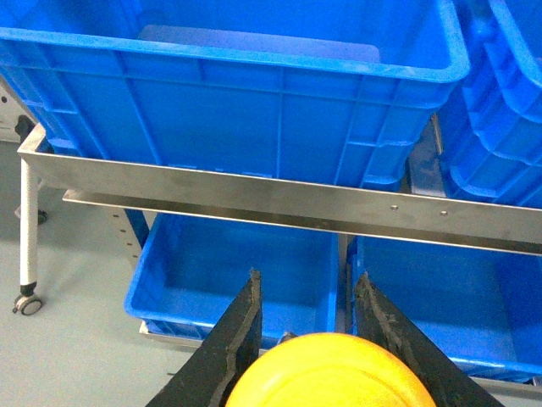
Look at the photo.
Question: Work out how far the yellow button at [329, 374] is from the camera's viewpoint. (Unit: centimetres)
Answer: 6.4

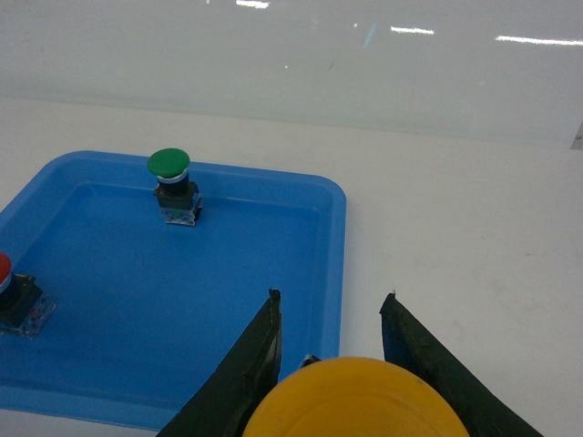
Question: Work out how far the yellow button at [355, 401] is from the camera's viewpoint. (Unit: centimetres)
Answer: 6.1

